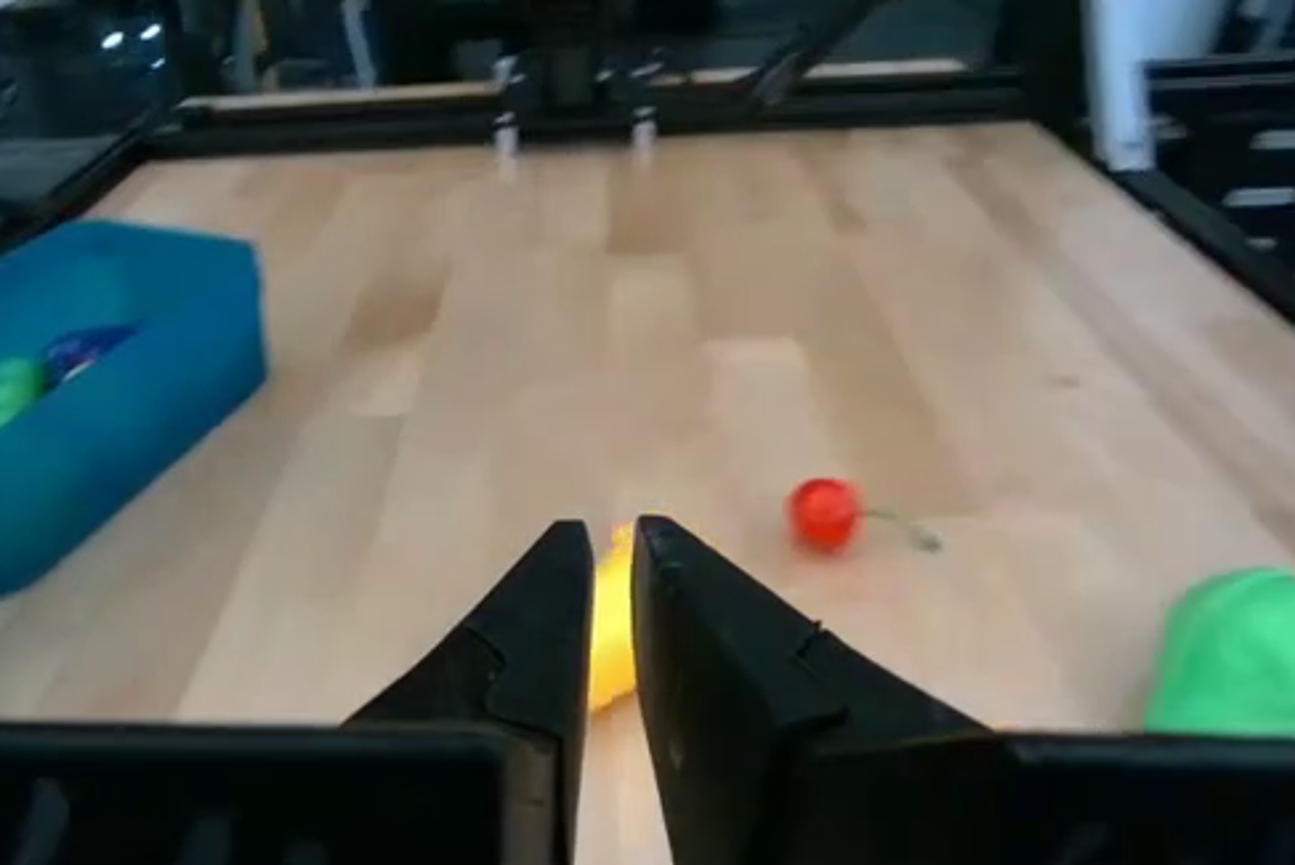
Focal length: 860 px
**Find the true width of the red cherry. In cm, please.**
2.4 cm

